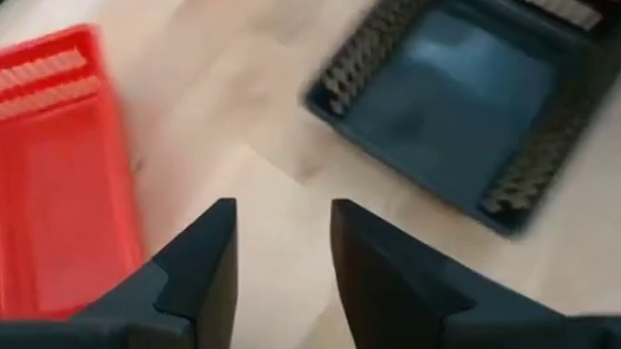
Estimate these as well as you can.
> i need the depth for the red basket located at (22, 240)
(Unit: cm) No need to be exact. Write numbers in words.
twenty-seven centimetres
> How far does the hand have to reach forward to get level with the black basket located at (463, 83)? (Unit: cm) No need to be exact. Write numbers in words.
sixteen centimetres
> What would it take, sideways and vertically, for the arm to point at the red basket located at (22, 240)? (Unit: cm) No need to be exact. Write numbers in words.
left by fourteen centimetres / down by nine centimetres
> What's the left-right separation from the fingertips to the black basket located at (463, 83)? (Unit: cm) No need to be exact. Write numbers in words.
right by eleven centimetres
